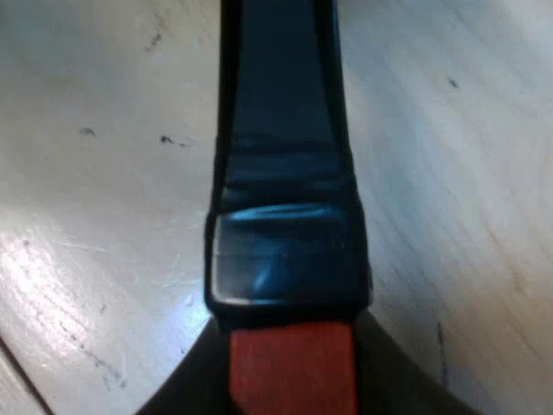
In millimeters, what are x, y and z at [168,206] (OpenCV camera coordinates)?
(-36, 0, 190)

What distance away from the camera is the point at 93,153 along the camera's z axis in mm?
194

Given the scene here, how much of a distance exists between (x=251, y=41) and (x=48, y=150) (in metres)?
0.122

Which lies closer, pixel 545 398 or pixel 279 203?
pixel 279 203

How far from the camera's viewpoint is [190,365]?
86mm

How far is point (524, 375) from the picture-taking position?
17.8 centimetres

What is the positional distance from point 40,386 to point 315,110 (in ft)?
0.442

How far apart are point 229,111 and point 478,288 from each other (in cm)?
12.4

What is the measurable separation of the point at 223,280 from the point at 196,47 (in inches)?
5.40

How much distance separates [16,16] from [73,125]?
48 mm

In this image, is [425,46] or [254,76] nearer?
[254,76]

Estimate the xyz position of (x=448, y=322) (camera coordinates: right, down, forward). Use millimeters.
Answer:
(56, 37, 181)

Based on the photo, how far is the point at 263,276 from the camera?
0.288ft

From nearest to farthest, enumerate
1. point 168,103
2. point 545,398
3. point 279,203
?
point 279,203 < point 545,398 < point 168,103

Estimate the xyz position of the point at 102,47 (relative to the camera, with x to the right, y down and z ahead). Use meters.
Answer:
(-0.062, -0.057, 0.204)

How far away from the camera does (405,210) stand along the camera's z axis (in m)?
0.191

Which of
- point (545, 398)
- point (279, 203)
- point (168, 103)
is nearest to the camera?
point (279, 203)

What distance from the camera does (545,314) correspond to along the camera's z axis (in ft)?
0.598

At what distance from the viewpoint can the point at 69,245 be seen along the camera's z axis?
18.6 cm

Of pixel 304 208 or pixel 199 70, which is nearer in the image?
pixel 304 208

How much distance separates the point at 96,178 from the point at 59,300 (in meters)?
0.042

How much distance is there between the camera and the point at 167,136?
0.643ft

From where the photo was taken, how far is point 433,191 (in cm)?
19.2
